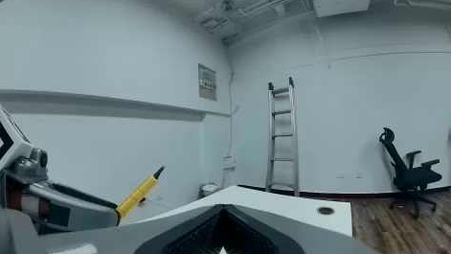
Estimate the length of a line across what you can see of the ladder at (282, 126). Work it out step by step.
Actual size ~ 160.4 cm
Edge pixels: (282, 87), (282, 186)
Size in pixels = 186 - 87 = 99 px
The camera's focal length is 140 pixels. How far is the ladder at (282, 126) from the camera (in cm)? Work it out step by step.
Distance = focal length * actual size / size in pixels = 140 * 160.4 / 99 = 226.8 cm
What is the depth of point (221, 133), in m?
2.547
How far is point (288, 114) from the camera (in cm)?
219.9
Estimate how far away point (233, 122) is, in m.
2.749
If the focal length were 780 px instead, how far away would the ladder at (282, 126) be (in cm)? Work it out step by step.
Distance = focal length * actual size / size in pixels = 780 * 160.4 / 99 = 1263.8 cm
